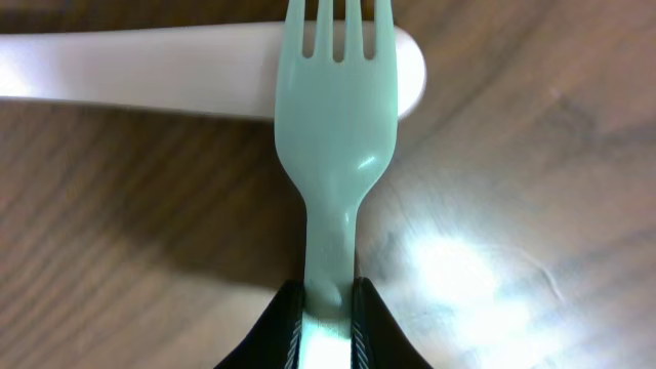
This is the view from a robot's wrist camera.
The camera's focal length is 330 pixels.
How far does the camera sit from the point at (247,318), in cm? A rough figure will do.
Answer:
10 cm
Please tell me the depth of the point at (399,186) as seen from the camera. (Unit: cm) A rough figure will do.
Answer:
9 cm
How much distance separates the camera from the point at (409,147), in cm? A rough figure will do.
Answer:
9 cm
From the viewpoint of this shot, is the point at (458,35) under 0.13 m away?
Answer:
Yes
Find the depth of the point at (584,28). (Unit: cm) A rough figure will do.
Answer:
8 cm
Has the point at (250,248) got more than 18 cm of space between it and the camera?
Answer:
No
